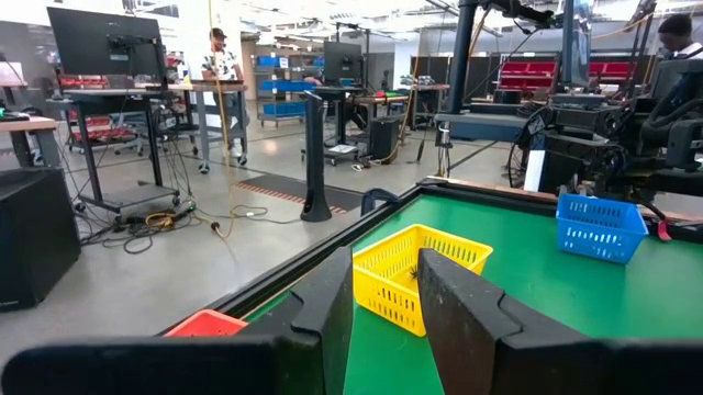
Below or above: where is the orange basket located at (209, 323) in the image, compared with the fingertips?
below
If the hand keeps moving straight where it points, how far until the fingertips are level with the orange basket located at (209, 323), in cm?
14.4cm
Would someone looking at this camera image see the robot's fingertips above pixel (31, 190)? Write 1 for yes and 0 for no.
0
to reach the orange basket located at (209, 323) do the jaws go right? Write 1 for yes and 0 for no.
0
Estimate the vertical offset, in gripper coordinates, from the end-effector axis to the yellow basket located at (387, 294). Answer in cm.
15.3cm down
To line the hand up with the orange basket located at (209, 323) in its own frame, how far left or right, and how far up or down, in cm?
13.1cm left, 14.0cm down
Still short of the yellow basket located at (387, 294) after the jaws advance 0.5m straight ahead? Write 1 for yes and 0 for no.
0
